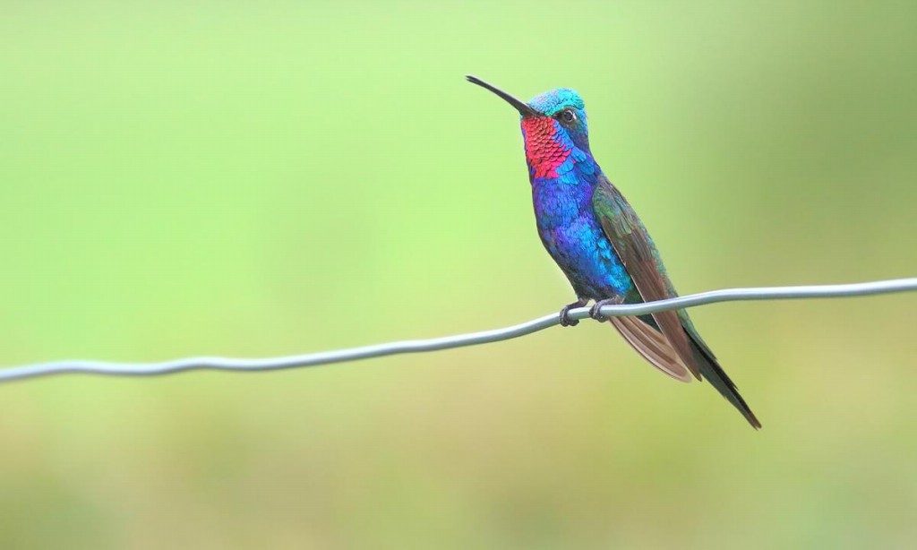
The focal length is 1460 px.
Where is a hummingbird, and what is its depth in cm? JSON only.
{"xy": [606, 240], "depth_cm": 37.6}
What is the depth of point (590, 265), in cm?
38.0
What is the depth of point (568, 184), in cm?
37.3
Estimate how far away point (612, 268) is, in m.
0.38
